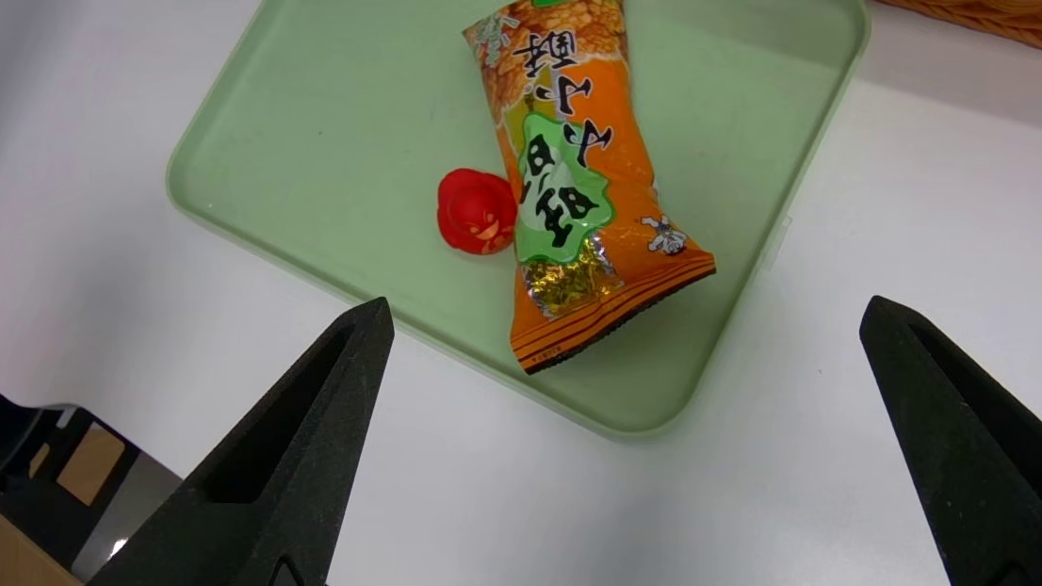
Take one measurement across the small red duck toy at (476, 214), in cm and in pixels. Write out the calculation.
True size ≈ 4.6 cm
Endpoints: (476, 170), (476, 254)
Size in the image = 254 - 170 = 84 px
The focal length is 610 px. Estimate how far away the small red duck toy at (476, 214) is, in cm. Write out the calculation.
Depth = focal length · true size / size in the image = 610 · 4.6 / 84 = 33.4 cm
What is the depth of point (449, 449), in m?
0.329
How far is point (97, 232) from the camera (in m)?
0.429
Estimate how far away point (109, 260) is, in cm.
42.0
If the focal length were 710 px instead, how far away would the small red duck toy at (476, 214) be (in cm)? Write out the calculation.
Depth = focal length · true size / size in the image = 710 · 4.6 / 84 = 38.9 cm
